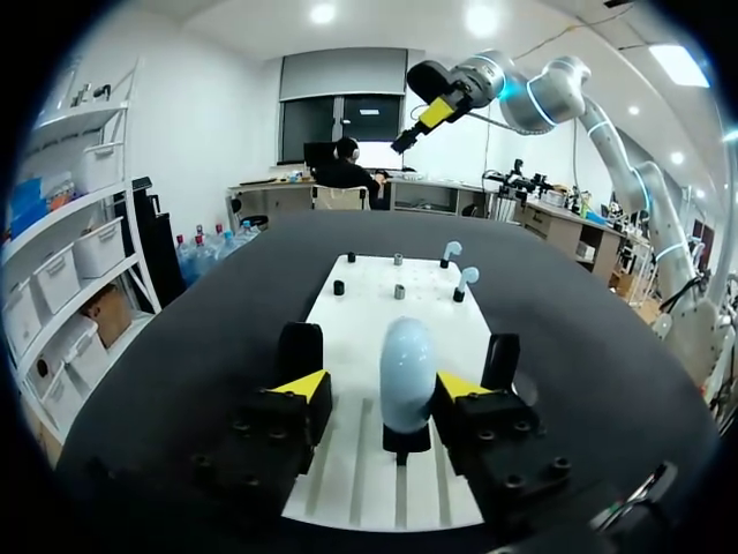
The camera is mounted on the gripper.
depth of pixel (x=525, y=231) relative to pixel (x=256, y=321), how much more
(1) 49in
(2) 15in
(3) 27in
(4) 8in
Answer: 2
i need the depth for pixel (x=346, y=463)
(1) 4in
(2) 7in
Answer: 1
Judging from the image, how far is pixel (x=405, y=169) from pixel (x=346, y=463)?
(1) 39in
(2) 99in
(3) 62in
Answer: 2
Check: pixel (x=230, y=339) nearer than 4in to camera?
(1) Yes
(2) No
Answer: 2
